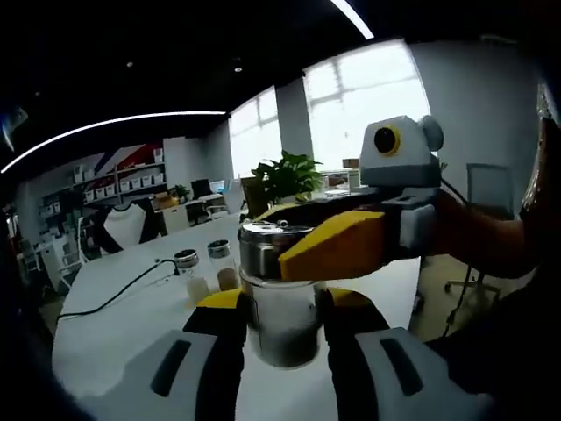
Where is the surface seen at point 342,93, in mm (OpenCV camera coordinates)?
(775, -1598, 2106)

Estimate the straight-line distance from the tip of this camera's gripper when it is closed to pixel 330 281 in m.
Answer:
0.313

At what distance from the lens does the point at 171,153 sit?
4264 mm

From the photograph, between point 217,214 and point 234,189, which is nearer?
point 234,189

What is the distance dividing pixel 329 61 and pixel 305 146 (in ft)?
4.711

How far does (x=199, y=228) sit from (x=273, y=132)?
2620 millimetres

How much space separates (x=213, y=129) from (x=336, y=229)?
5.396 metres

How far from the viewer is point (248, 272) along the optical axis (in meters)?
0.083

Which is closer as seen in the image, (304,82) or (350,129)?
(350,129)

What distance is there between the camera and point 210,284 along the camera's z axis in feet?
1.419

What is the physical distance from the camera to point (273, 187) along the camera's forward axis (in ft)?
3.166

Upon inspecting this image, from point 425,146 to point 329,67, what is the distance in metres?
2.885

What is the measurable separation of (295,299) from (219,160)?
505.1 cm

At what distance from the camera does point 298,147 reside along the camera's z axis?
281.4 centimetres

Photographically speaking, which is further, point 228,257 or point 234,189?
point 234,189

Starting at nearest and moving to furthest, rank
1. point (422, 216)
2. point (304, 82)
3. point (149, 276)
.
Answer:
point (422, 216)
point (149, 276)
point (304, 82)

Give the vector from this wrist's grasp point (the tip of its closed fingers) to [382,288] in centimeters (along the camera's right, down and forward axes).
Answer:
(20.8, 11.8, 20.4)

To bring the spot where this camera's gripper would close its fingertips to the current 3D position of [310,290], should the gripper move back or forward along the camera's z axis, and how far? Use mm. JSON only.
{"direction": "back", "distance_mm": 44}

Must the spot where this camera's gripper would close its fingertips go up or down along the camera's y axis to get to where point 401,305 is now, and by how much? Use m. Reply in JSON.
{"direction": "down", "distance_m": 0.130}

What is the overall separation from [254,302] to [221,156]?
16.180ft

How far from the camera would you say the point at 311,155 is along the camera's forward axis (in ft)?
8.819

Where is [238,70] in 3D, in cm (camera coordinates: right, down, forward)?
(-67.0, -195.5, 200.6)

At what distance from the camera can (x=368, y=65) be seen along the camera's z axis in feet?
5.566

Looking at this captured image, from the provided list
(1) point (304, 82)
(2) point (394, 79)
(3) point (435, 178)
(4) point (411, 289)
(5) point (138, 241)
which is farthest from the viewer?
(1) point (304, 82)

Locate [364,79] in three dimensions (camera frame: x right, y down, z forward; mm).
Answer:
(1023, -1701, 1821)

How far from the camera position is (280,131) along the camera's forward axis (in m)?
2.972

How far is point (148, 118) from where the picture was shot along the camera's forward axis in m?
3.232
